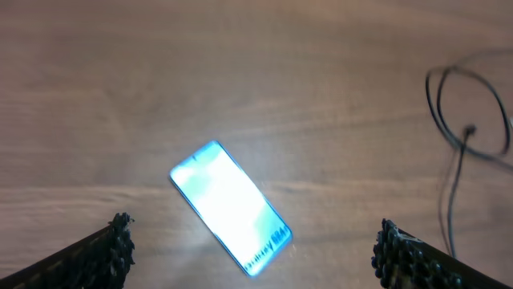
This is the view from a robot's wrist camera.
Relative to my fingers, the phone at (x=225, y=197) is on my left.
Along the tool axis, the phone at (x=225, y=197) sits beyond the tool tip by 0.19 m.
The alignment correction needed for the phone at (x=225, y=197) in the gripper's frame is 0.04 m to the left and 0.13 m down.
